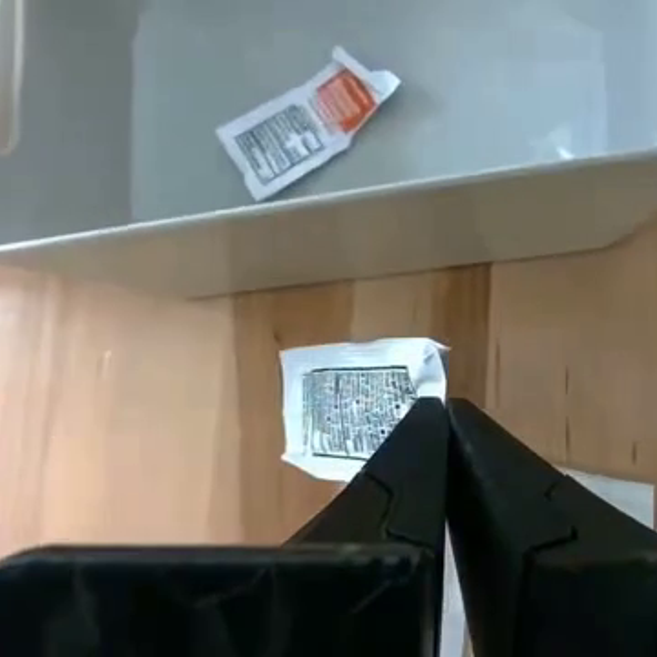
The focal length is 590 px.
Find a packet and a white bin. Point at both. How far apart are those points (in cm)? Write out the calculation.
Packet: pixel (283, 139), depth ≈ 19.9 cm
White bin: pixel (570, 101), depth ≈ 18.3 cm
Offset in the image plane ≈ 9.2 cm
Depth offset = 19.9 - 18.3 = 1.6 cm
Distance = √(offset in the image plane² + depth offset²) = √(9.2² + 1.6²) = 9.3 cm
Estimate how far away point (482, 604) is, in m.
0.077
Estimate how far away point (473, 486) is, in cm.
7.9
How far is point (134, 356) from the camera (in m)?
0.208
